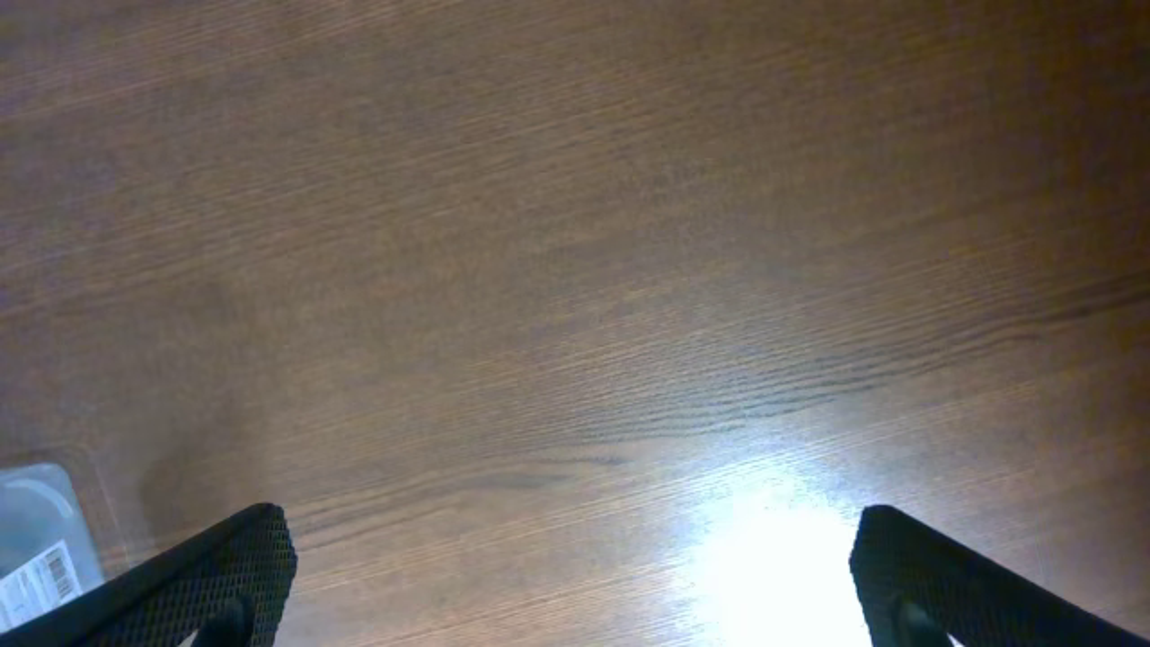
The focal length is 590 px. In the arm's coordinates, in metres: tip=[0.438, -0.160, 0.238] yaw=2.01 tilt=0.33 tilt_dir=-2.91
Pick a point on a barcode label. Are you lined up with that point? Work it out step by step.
Barcode label: pixel (42, 584)
Going straight down, the gripper lands at: (541, 336)
Gap right in the picture: about -0.256 m
Gap up in the picture: about -0.124 m
Picture right, in the arm's axes = (cos(yaw), sin(yaw)) = (cos(2.01), sin(2.01)) = (-0.425, 0.905)
Picture up, in the arm's axes = (-sin(yaw), cos(yaw)) = (-0.905, -0.425)
Move = gap right * picture right + gap up * picture up = -0.256 * (-0.425, 0.905) + (-0.124) * (-0.905, -0.425) = (0.221, -0.179) m
New position = tip + move = (0.438, -0.160) + (0.221, -0.179) = (0.659, -0.339) m
Length of the move = sqrt(0.221^2 + (-0.179)^2) = 0.284 m
Lined up (within 0.02 m)? 0.284 >= 0.02, so no
